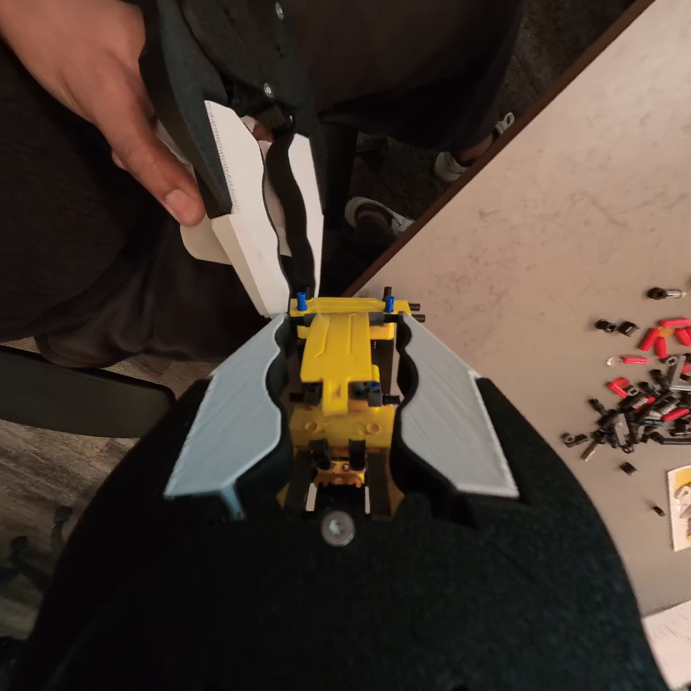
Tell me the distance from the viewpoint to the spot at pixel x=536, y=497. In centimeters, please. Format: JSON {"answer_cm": 6.1}
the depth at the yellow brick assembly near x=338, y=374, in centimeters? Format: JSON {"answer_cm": 12.1}
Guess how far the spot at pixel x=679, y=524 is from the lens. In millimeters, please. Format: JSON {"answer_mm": 280}
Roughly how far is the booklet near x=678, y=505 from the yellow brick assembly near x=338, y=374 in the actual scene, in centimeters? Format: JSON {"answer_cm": 37.0}
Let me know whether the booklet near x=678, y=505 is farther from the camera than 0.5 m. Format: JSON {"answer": false}
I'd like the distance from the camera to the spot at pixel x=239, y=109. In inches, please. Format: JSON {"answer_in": 5.2}
